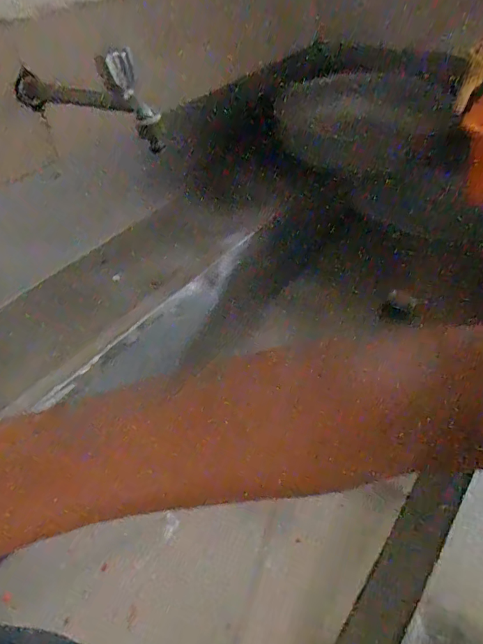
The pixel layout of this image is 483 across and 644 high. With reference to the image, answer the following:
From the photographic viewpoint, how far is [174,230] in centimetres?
69.3

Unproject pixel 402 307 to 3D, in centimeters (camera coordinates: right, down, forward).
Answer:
(32.5, -2.9, 86.5)

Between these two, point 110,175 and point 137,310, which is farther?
point 137,310

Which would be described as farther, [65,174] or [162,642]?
[65,174]

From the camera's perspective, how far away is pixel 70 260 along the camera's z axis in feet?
2.421

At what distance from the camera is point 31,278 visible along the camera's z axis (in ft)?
2.469

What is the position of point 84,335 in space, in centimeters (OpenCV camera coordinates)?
(-29.7, 2.5, 80.7)

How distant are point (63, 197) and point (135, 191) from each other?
0.425 ft

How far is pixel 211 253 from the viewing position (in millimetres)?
724

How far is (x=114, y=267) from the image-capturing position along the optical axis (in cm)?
74.3

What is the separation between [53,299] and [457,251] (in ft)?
2.458

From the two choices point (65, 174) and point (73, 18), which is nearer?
point (73, 18)

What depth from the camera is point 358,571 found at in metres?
0.582

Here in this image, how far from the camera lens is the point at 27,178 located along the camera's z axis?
26.05 inches

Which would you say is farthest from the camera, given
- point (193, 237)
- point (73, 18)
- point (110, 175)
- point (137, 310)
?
point (137, 310)

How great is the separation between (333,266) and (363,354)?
0.216 meters

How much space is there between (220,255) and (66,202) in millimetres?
259

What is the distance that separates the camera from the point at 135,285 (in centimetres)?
76.8

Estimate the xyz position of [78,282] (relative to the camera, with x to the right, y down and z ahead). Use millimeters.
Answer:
(-292, -70, 765)

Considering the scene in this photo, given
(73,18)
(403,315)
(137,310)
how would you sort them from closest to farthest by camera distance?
(73,18) → (137,310) → (403,315)

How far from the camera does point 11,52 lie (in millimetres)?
569

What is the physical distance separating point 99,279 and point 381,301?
51.7 cm

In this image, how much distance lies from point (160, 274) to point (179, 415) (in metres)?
0.248
